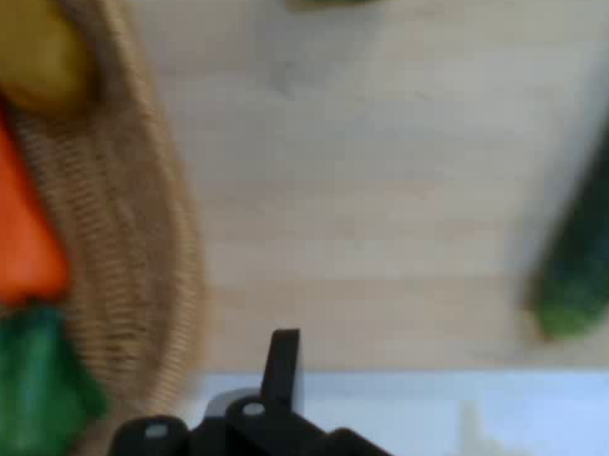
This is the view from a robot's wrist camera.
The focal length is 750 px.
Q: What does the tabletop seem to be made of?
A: It seems to be made of light-coloured wood.
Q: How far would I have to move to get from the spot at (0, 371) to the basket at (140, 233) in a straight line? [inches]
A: Around 3.8 in.
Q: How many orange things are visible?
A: There is one orange thing visible.
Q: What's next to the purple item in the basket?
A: Nothing in the basket is purple; the items there are yellow, orange and green.
